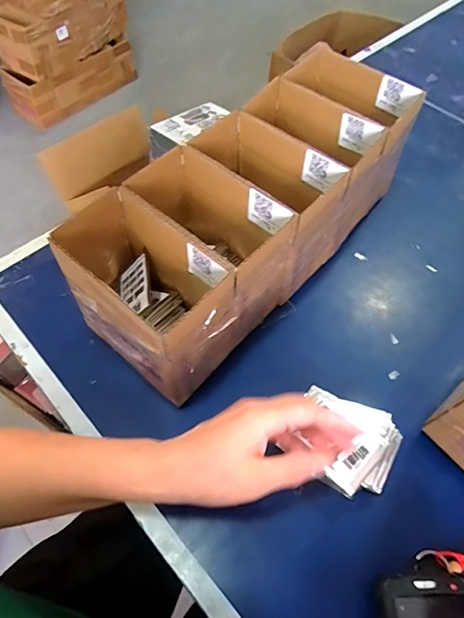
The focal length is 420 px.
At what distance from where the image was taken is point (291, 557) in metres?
0.367

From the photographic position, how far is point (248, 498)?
285 millimetres

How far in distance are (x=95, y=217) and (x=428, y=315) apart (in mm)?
393

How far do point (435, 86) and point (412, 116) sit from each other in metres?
0.381

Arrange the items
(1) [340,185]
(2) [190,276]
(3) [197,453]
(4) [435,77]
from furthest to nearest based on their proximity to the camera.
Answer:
1. (4) [435,77]
2. (2) [190,276]
3. (1) [340,185]
4. (3) [197,453]

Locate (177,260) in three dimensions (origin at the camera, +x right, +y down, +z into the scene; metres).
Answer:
(-0.058, -0.051, 0.443)

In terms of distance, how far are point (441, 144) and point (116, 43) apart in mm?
1904

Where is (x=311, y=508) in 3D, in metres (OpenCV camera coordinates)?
(0.073, 0.183, 0.387)

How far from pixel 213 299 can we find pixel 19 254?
34.8 centimetres

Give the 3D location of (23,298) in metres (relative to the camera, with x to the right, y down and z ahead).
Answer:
(-0.259, -0.013, 0.521)

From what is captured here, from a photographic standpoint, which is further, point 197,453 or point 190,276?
point 190,276

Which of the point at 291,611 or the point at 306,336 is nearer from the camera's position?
the point at 291,611

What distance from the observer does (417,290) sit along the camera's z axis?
1.745ft

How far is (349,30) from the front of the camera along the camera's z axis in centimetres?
146.7

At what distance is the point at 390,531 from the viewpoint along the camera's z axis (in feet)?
1.226

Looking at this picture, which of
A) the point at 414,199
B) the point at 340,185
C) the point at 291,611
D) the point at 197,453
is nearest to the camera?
the point at 197,453

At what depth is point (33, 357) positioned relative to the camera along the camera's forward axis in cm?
47.1

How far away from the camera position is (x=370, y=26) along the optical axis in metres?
1.476

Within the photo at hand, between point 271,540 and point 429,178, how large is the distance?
0.531m

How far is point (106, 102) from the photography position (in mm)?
2194

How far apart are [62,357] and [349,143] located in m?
0.411

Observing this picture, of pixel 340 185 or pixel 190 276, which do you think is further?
pixel 190 276

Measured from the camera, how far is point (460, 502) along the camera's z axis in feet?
1.275
